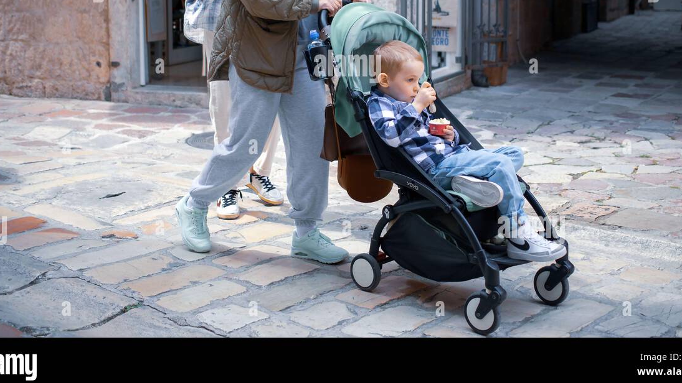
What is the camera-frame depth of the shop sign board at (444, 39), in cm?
943.8
